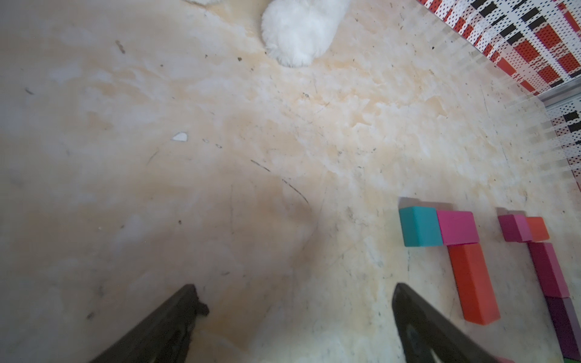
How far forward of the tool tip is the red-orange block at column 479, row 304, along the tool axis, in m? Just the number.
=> 0.046
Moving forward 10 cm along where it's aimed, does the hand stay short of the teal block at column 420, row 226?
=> nope
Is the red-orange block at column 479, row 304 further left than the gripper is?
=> nope
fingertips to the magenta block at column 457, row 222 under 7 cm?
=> nope
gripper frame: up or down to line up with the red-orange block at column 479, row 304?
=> down
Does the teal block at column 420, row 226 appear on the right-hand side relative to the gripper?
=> yep
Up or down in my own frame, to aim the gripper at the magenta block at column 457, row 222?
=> down
